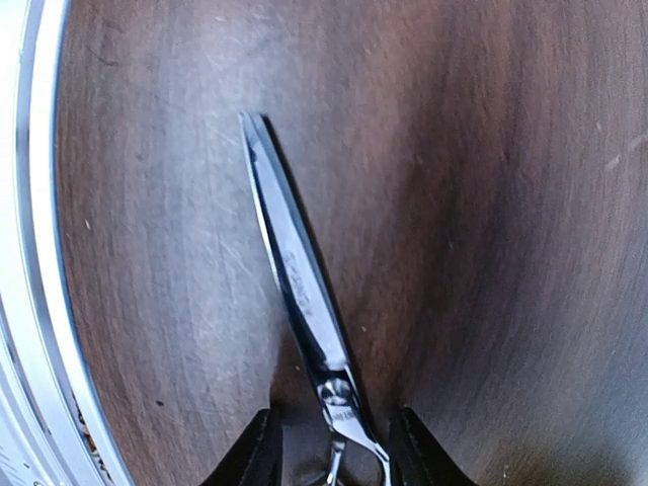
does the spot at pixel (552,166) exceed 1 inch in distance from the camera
yes
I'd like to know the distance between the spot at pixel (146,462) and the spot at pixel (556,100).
~7.4 inches
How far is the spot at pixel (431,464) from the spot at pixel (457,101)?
~3.2 inches
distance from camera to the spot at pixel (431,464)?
~2.4 inches
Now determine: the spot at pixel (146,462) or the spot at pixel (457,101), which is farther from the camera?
the spot at pixel (146,462)
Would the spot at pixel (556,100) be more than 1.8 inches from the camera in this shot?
yes
